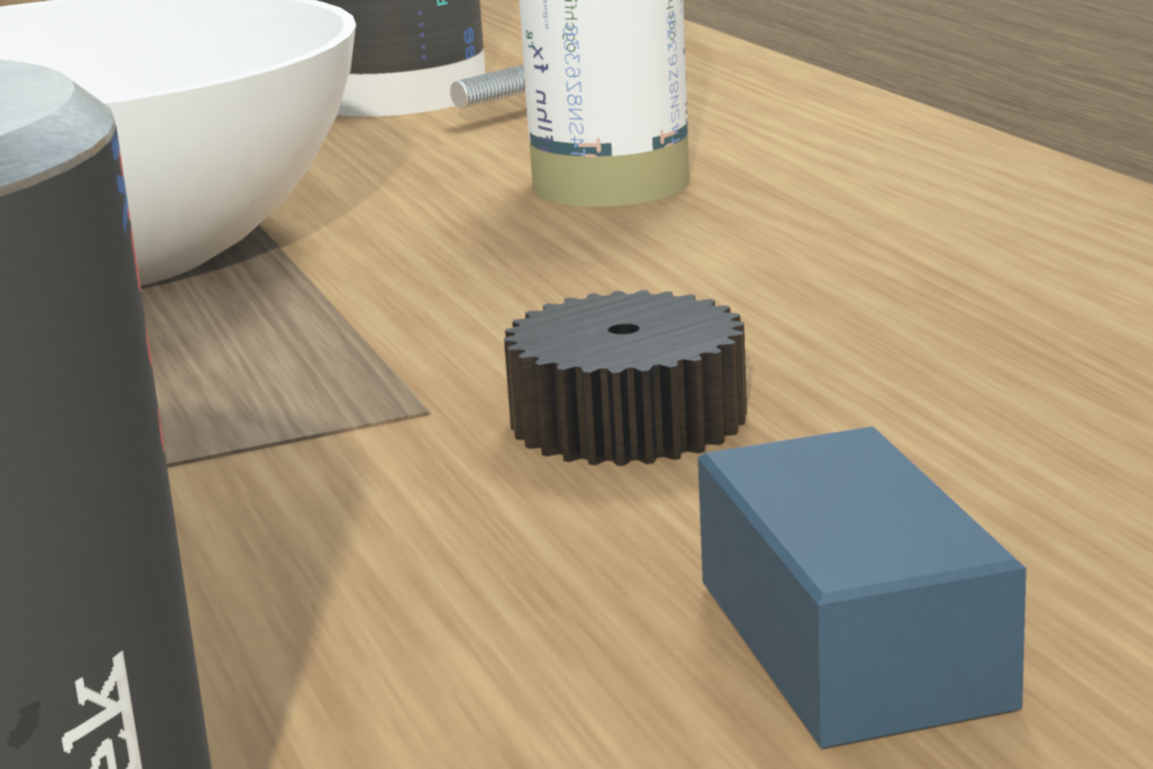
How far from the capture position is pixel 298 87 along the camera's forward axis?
48.8 cm

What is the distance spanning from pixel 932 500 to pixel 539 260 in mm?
229

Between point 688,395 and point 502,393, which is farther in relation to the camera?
point 502,393

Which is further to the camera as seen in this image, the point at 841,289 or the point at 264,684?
the point at 841,289

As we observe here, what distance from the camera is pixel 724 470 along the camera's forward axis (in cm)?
32.0

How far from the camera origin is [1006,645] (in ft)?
0.945

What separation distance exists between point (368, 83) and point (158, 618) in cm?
46.5

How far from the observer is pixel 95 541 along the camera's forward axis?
0.222 meters

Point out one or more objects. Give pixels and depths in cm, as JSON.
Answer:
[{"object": "block", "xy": [861, 586], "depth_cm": 27.9}]

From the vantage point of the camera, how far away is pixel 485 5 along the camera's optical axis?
87.4 cm

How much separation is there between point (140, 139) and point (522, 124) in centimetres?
22.0

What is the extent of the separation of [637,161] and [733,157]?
57 millimetres

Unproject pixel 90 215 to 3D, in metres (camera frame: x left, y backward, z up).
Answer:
(0.054, -0.217, 0.019)

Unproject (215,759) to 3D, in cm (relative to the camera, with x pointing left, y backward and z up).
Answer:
(5.5, -29.5, -5.7)

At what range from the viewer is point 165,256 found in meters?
0.496

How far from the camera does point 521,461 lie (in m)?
0.394

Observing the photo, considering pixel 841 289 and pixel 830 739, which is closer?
pixel 830 739

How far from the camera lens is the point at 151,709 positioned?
0.773 ft
